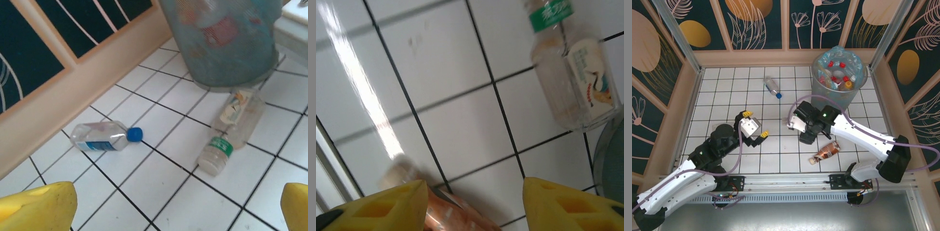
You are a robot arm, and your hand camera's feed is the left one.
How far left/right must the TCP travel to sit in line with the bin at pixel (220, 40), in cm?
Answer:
8.0 centimeters to the right
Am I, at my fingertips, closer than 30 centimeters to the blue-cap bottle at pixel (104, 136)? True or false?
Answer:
False
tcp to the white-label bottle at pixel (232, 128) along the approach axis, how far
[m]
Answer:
0.230 meters
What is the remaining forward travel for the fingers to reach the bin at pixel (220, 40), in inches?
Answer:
13.7 inches
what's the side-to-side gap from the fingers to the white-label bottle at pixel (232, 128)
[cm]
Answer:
8.8 centimeters to the right
